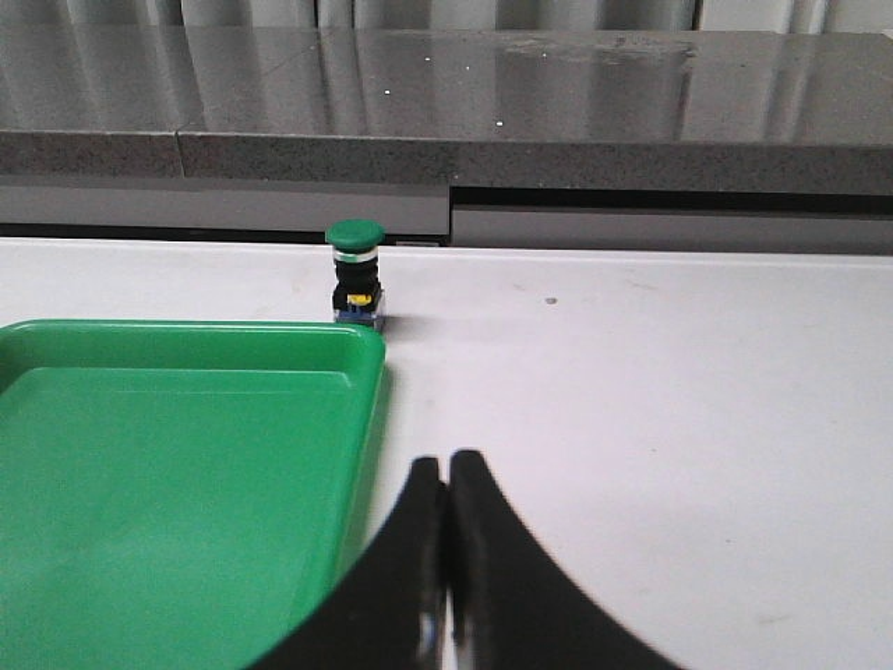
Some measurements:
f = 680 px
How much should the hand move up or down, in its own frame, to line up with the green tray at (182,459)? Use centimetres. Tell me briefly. Move the gripper 13.0 cm down.
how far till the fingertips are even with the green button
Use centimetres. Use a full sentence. Along where the gripper points, the separation between its tips and the green button is 33.5 cm.
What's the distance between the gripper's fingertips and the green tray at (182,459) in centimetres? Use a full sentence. The gap between the jaw tips and the green tray is about 29.6 cm.
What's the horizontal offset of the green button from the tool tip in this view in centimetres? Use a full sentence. Taken left-right from the claw, the green button is located 5.8 cm left.
